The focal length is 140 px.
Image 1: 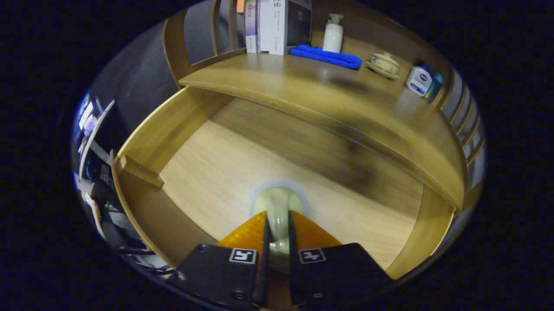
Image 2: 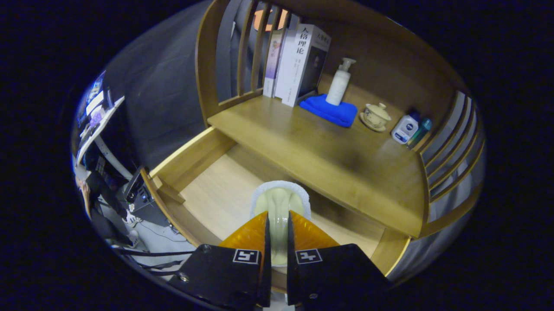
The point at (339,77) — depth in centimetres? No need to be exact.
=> 30 cm
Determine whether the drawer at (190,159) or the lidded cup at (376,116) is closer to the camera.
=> the drawer
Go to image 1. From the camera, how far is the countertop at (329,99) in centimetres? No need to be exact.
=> 11 cm
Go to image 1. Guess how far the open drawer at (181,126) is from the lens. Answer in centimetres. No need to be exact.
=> 20 cm
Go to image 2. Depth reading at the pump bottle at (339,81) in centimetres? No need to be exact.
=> 31 cm
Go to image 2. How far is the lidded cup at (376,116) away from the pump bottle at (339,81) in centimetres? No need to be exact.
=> 15 cm
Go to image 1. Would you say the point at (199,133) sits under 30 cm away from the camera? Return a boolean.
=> true
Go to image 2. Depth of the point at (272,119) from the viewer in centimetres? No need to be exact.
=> 28 cm
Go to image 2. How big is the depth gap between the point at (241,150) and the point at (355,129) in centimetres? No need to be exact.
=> 5 cm
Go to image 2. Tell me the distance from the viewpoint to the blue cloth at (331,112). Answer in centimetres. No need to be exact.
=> 31 cm
